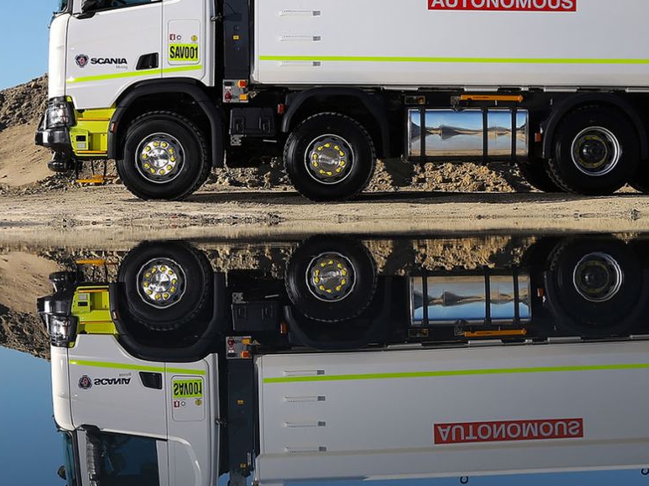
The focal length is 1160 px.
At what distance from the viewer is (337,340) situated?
653 cm

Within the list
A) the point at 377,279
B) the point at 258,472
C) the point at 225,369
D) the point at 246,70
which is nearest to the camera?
the point at 258,472

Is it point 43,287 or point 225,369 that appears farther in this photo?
point 43,287

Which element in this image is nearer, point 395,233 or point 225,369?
point 225,369

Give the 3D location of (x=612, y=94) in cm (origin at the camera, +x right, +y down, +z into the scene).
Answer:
(449, -231, 1782)

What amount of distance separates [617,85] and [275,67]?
5.25m

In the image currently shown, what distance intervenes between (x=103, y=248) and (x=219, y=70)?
4.64 m

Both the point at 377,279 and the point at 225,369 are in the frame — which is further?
the point at 377,279

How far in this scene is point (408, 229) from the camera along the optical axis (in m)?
14.7

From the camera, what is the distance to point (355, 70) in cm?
1711

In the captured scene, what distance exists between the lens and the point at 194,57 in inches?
664

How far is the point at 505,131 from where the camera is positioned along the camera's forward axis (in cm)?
1781

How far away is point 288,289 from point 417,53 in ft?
29.5

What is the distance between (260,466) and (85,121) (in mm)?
13637

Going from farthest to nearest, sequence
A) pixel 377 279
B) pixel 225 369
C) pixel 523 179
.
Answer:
pixel 523 179
pixel 377 279
pixel 225 369

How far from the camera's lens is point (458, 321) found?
286 inches

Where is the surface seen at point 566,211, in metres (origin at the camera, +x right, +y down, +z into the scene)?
(3.42, -0.45, 16.28)

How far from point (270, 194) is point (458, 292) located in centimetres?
1202

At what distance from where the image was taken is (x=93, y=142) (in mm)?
17257

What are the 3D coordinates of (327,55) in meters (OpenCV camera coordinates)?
(0.05, -2.76, 16.95)

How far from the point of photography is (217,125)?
17307 millimetres

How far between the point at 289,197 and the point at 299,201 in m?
0.81

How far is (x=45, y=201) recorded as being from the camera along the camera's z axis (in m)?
21.9
